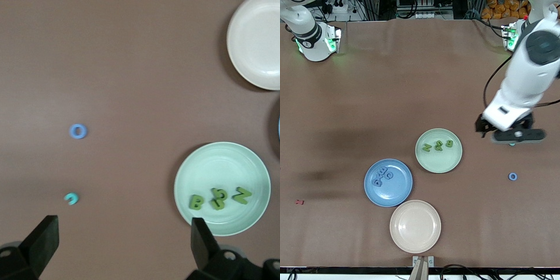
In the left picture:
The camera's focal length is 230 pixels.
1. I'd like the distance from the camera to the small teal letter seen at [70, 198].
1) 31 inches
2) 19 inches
2) 19 inches
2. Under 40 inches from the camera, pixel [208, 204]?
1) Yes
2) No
1) Yes
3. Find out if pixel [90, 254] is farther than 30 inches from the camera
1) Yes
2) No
2) No
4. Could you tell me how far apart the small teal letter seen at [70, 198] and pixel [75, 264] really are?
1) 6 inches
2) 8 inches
1) 6 inches
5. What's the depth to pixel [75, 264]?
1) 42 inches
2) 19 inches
2) 19 inches
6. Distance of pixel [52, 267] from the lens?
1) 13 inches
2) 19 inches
2) 19 inches
